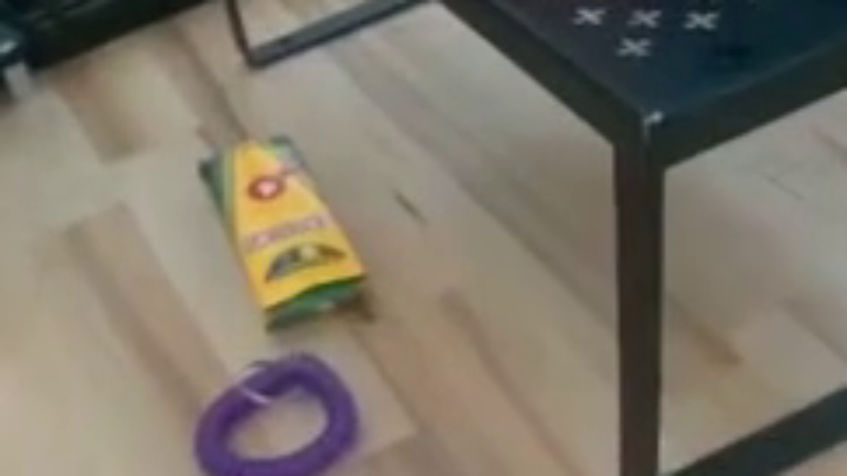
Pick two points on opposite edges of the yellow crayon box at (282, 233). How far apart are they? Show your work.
Actual size ≈ 3.6 cm
Opposite edges: (238, 254), (330, 212)
Size in pixels = √((330 - 238)² + (254 - 212)²) = 101 px
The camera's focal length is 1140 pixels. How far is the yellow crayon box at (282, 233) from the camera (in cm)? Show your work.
Distance from the camera = focal length · actual size / size in pixels = 1140 · 3.6 / 101 = 40.6 cm
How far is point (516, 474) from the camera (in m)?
0.33
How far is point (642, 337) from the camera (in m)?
0.26
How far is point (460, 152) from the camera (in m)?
0.44
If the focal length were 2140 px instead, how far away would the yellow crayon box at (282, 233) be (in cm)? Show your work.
Distance from the camera = focal length · actual size / size in pixels = 2140 · 3.6 / 101 = 76.3 cm
